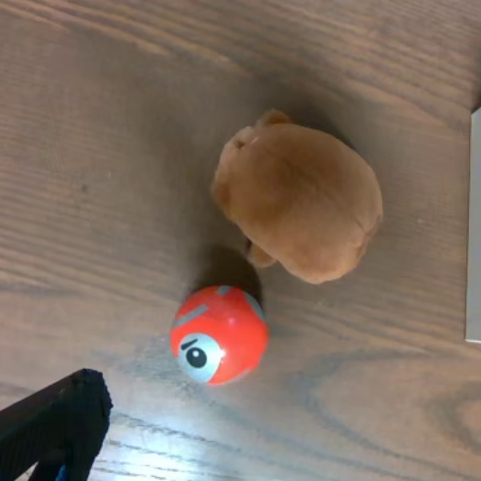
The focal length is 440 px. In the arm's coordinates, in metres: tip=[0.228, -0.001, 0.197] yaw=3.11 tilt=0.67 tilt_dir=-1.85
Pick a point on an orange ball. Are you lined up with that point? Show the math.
Orange ball: at (218, 333)
Spot straight below the gripper: (250, 350)
Gap right in the picture ≈ -0.018 m
Gap up in the picture ≈ 0.010 m
Picture right, in the arm's axes = (cos(yaw), sin(yaw)) = (cos(3.11), sin(3.11)) = (-1.000, 0.032)
Picture up, in the arm's axes = (-sin(yaw), cos(yaw)) = (-0.032, -1.000)
Move = gap right · picture right + gap up · picture up = -0.018 · (-1.000, 0.032) + 0.010 · (-0.032, -1.000) = (0.018, -0.011) m
Goal = tip + move = (0.228, -0.001) + (0.018, -0.011) = (0.246, -0.012) m
Length of the move = √(0.018² + (-0.011)²) = 0.021 m
Lined up (within 0.02 m)? 0.021 ≥ 0.02, so no
